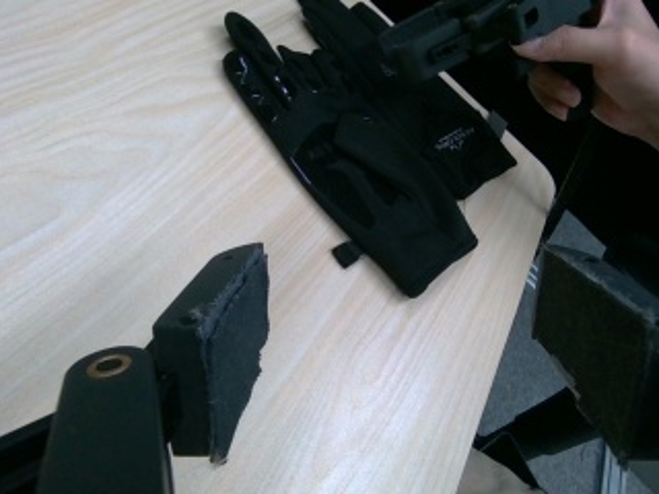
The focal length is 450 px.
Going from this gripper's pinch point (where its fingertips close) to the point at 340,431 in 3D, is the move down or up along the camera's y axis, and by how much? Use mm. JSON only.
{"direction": "down", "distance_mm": 80}

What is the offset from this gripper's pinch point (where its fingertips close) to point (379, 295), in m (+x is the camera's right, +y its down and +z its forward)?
(0.011, 0.021, 0.146)

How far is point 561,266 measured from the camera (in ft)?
0.287

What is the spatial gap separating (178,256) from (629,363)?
0.193 meters

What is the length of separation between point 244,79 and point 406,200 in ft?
0.415

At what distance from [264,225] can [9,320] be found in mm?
117

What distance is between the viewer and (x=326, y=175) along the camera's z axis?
27.4cm

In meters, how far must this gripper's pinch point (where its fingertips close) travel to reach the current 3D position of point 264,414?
0.121

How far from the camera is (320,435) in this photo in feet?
0.678

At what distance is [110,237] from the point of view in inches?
8.20

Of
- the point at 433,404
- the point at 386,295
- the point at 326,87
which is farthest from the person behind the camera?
the point at 326,87

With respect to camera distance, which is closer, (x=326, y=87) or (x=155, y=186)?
(x=155, y=186)

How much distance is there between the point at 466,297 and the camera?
0.288 meters

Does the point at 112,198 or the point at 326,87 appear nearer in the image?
the point at 112,198

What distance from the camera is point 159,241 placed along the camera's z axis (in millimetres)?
218

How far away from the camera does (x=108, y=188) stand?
0.219 m

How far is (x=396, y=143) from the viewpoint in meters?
0.310

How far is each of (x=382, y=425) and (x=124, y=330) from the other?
5.02 inches

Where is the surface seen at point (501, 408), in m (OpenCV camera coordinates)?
(0.418, 0.393, 1.055)

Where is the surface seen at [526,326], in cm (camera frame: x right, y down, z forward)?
(55.3, 22.3, 121.7)

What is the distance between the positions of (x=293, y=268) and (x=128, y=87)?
13.3cm

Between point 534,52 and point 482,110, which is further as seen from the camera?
point 482,110

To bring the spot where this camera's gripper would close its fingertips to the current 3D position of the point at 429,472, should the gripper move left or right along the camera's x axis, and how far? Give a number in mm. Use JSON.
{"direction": "right", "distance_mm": 32}

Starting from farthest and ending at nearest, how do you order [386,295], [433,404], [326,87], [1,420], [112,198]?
1. [326,87]
2. [386,295]
3. [433,404]
4. [112,198]
5. [1,420]

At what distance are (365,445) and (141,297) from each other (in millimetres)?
124

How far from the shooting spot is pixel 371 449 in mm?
214

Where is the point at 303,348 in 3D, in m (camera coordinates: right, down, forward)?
(-0.012, 0.051, 0.224)
